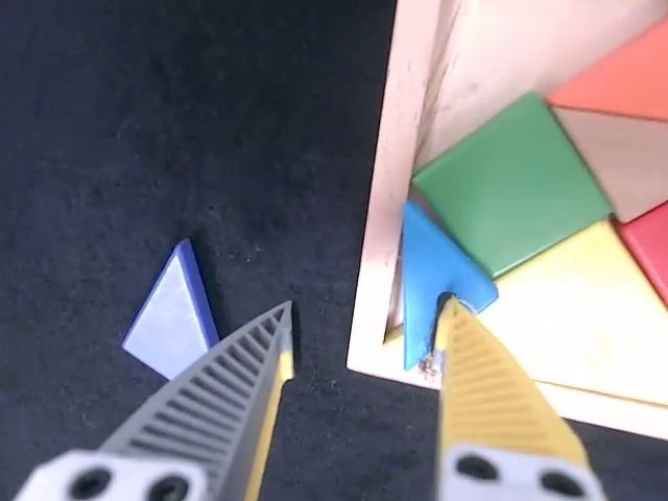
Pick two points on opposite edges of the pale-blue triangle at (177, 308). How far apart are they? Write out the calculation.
True size ~ 2.5 cm
Endpoints: (150, 293), (216, 330)
Size in the image = sqrt((216 - 150)**2 + (330 - 293)**2) = 76 px
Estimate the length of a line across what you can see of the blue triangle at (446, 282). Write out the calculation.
True size ~ 2.4 cm
Endpoints: (400, 285), (492, 281)
Size in the image = sqrt((492 - 400)**2 + (285 - 281)**2) = 92 px
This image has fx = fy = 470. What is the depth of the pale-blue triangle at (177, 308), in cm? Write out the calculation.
Distance = focal length * true size / size in the image = 470 * 2.5 / 76 = 15.5 cm
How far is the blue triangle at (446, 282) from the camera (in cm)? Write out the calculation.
Distance = focal length * true size / size in the image = 470 * 2.4 / 92 = 12.3 cm
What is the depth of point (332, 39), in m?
0.124
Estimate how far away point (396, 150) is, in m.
0.126
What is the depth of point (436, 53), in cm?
11.8
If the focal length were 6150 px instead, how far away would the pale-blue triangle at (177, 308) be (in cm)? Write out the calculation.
Distance = focal length * true size / size in the image = 6150 * 2.5 / 76 = 202.3 cm
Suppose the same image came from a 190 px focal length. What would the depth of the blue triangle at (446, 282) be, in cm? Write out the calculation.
Distance = focal length * true size / size in the image = 190 * 2.4 / 92 = 5.0 cm
